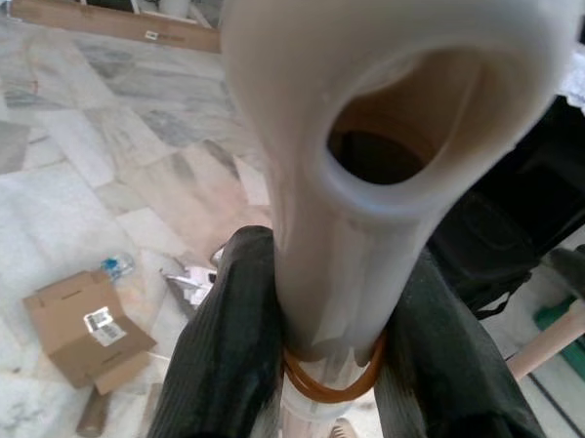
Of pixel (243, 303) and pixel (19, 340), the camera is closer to pixel (243, 303).
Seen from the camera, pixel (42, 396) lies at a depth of 724 mm.
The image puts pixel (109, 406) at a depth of 753 mm.
